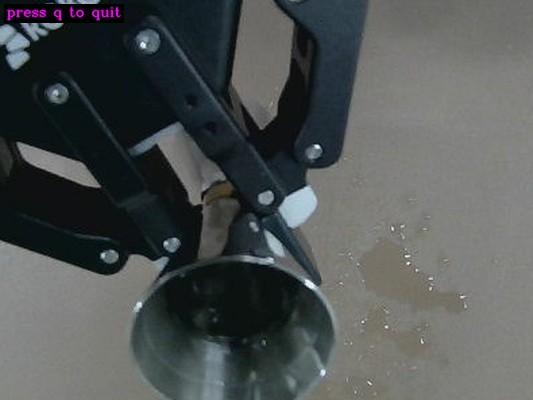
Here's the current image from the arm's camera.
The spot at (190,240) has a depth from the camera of 0.179 meters.
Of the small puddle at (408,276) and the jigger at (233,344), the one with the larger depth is the small puddle.
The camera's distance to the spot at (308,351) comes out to 0.152 meters.
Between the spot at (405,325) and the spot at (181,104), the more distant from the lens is the spot at (405,325).
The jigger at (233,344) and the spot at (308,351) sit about 0.023 meters from each other.
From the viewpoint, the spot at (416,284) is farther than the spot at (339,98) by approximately 0.214 meters.
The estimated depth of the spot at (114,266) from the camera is 0.182 meters.
